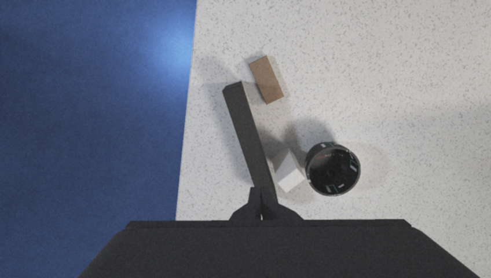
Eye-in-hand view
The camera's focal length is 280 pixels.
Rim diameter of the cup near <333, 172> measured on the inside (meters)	0.059 m
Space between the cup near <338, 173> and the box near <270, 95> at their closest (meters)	0.074 m
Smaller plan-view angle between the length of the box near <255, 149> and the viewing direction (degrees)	19°
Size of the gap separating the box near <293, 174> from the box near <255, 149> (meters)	0.007 m
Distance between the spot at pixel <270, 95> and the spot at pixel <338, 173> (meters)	0.139 m
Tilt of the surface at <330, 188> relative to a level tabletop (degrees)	84°
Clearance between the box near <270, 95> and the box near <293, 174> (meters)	0.066 m
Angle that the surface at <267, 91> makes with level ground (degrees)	0°
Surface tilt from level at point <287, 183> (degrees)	0°
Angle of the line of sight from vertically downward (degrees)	16°
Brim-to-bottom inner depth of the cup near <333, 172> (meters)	0.048 m
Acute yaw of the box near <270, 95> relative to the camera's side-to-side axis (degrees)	65°
